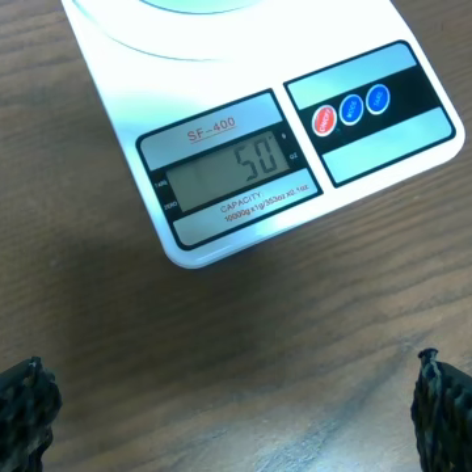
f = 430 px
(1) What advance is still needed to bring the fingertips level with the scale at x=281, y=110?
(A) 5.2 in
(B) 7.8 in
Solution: A
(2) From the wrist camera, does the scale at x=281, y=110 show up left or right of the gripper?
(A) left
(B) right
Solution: B
